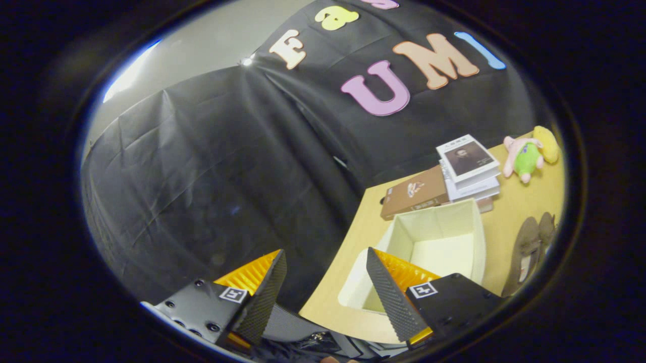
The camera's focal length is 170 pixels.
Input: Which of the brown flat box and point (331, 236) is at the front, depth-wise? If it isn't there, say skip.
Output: The brown flat box.
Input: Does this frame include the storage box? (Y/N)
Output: Y.
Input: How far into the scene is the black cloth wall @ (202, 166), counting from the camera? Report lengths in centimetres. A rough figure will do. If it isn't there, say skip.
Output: 53cm.
